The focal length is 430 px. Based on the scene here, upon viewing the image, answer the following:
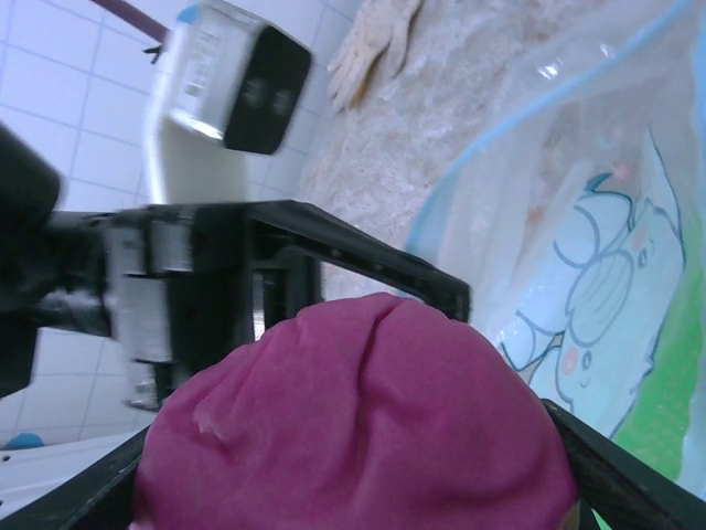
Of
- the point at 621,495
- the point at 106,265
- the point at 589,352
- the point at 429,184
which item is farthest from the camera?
the point at 429,184

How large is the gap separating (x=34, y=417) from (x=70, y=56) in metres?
0.504

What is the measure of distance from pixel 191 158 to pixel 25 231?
2.65 inches

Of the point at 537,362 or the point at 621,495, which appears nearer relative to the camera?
the point at 621,495

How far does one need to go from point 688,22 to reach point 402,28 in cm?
30.8

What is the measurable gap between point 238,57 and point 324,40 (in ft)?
2.008

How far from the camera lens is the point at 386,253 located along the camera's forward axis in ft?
0.478

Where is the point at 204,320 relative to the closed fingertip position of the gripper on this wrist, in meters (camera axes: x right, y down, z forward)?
(-0.053, -0.017, 0.048)

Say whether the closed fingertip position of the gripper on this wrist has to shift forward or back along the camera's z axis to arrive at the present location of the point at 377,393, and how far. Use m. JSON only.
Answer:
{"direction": "back", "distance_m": 0.023}

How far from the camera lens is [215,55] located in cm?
13.5

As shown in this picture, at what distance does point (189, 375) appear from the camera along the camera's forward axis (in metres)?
0.139

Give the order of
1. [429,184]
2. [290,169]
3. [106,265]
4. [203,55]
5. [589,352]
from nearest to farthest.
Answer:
[203,55] → [106,265] → [589,352] → [429,184] → [290,169]

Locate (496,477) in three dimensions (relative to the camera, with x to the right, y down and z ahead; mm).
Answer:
(21, 31, 64)

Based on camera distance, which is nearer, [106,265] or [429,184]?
[106,265]

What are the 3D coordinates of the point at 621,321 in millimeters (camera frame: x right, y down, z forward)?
(170, 36, 274)

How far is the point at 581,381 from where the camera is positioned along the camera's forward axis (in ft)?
0.941

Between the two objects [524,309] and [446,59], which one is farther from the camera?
[446,59]

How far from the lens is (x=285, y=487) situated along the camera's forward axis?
0.205ft

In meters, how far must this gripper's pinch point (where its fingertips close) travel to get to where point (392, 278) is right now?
0.060

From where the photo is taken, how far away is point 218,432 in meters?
0.068

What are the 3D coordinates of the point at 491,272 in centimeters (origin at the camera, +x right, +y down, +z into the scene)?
(11.4, 0.6, 36.8)

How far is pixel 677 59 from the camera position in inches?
11.28

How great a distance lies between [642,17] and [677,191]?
0.458 ft

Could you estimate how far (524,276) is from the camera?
342 mm

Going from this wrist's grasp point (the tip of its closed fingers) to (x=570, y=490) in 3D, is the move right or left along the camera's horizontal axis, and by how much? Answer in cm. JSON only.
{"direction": "right", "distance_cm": 3.0}

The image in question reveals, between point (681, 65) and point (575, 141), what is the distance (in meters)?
0.077

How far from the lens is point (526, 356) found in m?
0.324
